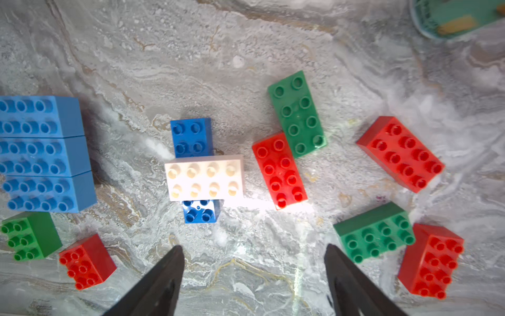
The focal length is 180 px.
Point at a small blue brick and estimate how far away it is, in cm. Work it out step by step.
Pixel: (64, 192)
Endpoints: (48, 177), (50, 211)
Span in the image = sqrt((50 - 48)^2 + (211 - 177)^2) = 34 px
Physical span: about 2.8 cm
Distance = focal length * physical span / span in the image = 180 * 2.8 / 34 = 14.8 cm
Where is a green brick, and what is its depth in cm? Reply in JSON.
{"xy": [376, 232], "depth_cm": 17.1}
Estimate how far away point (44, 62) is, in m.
0.17
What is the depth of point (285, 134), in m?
0.16
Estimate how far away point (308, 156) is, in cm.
17.9
